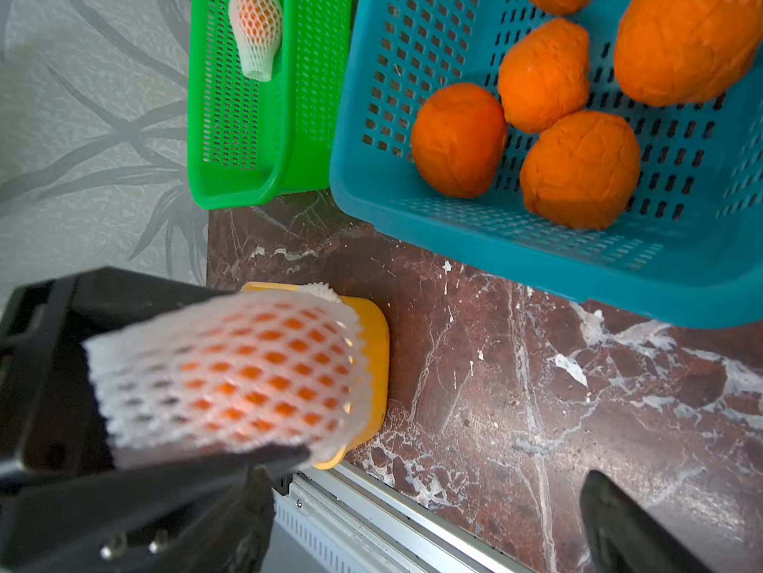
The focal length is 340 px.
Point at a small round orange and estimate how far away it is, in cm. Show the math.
Position in the image: (459, 133)
Opposite edges: (415, 124), (502, 154)
Span in the image = √((502 - 415)² + (154 - 124)²) = 92 px
Physical span ≈ 6.6 cm
Distance from the camera = focal length × physical span / span in the image = 340 × 6.6 / 92 = 24.4 cm
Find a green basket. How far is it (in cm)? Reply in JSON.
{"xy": [259, 127], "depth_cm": 51.6}
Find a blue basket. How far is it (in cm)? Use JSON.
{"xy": [759, 164], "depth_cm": 15.0}
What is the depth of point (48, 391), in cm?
11.2
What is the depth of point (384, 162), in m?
0.268
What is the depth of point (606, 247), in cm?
17.8
